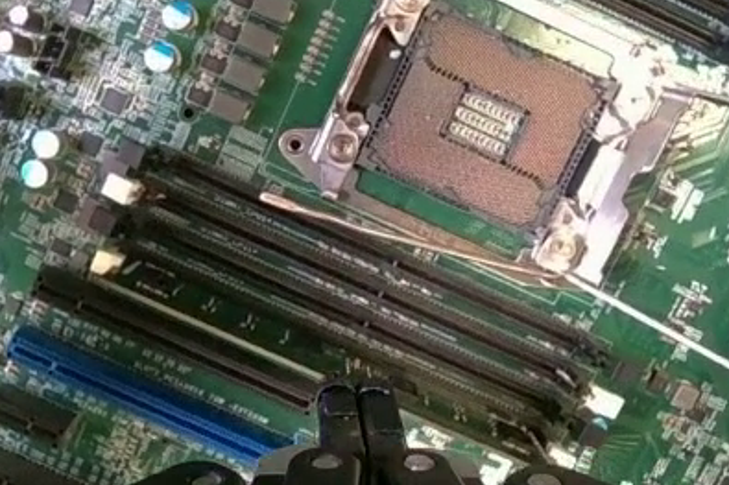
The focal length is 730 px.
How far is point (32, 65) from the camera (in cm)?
21.2
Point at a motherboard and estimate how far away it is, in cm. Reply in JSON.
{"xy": [268, 152], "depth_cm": 21.3}
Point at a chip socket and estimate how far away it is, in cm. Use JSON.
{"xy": [484, 122], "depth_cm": 21.0}
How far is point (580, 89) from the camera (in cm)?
20.7
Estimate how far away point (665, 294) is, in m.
0.215
